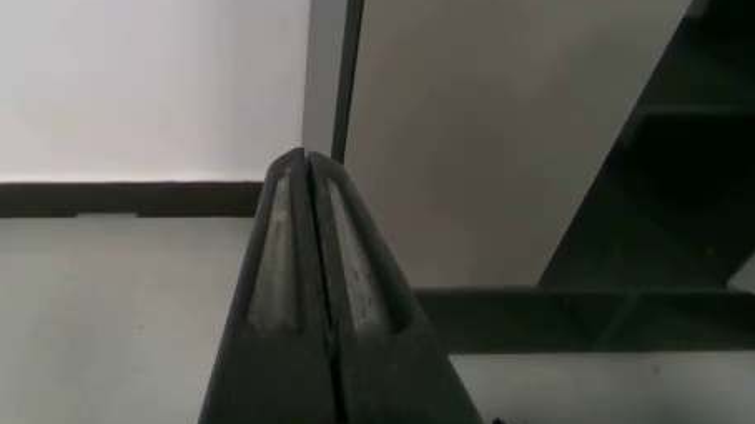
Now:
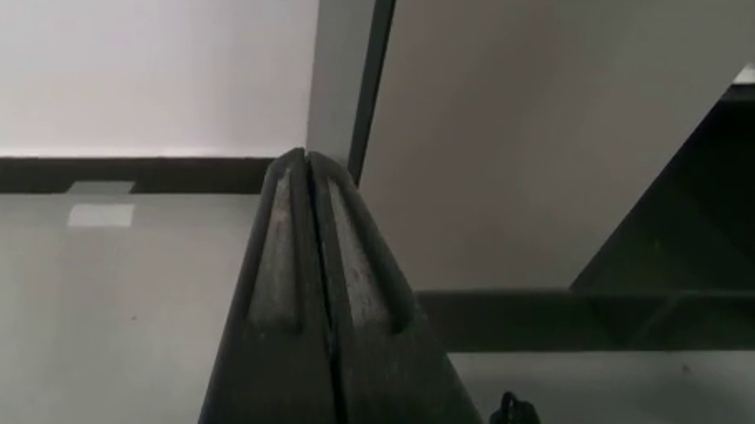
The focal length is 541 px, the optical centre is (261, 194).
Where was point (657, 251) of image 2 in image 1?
[614, 253]
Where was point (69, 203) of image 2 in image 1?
[79, 227]
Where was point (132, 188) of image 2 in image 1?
[137, 212]
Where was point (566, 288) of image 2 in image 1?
[534, 285]
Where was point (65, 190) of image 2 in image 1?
[76, 214]
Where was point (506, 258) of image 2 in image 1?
[474, 253]
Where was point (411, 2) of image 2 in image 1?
[372, 22]
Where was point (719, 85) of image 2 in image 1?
[629, 90]
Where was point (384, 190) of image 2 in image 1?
[362, 185]
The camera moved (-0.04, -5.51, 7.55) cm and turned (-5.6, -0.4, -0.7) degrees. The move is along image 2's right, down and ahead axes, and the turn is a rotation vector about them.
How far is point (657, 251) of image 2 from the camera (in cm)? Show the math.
Match in image 1: (614, 253)
Lens distortion: too large to triangulate
Depth ≈ 65.1 cm
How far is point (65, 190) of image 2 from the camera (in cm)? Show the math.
Match in image 1: (76, 214)
Lens distortion: small
Corrected for the turn = (76, 214) rotated by (5.6, 0.4, 0.7) degrees = (80, 159)
Parallax in y = 159 - 190 = -31 px
Pixels from centre = 159 - 194 = -35 px
Depth = (focal length × move down - pixels from centre × move ahead) / parallax = (541 × (-5.51) - (-35) × 7.55) / (-31) = (-2980.91 - (-264.25)) / (-31) = -2716.66 / (-31) = 87.6 cm
